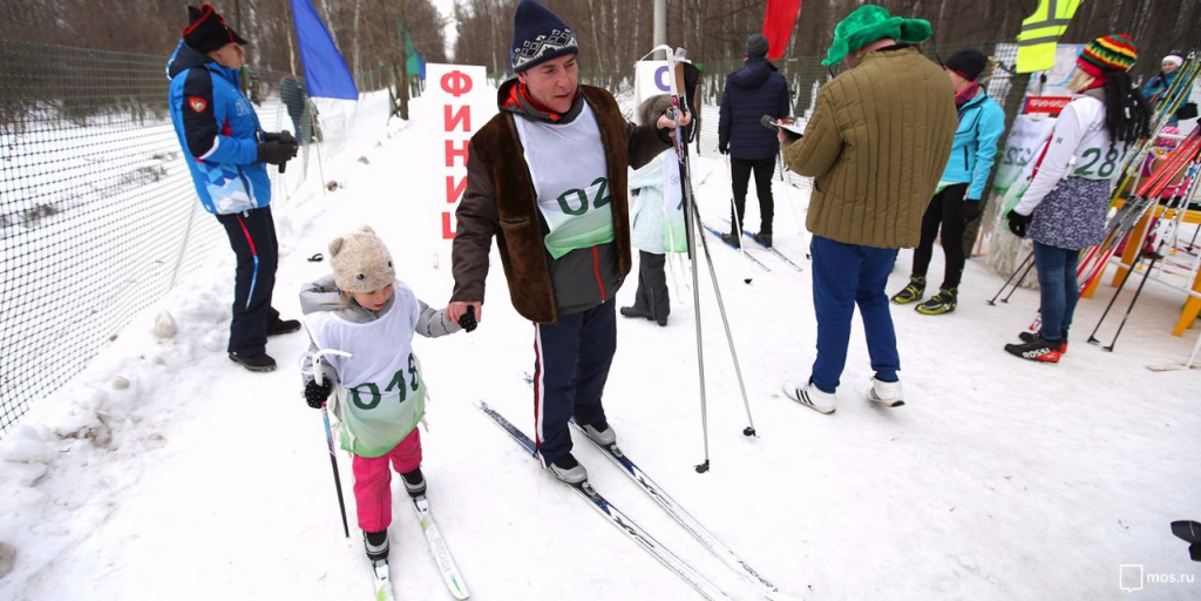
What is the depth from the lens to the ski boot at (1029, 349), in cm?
350.2
